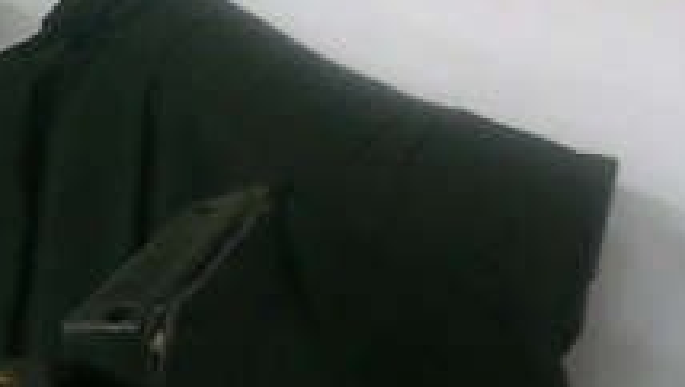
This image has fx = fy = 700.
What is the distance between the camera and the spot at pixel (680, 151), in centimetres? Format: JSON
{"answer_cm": 16.2}
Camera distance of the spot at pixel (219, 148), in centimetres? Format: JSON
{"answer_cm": 15.4}
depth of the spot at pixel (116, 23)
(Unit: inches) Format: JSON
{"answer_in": 7.4}
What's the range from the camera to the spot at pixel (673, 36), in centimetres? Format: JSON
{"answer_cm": 18.3}
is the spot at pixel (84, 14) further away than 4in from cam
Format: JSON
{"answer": true}
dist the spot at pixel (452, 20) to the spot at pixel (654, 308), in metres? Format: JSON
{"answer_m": 0.105}
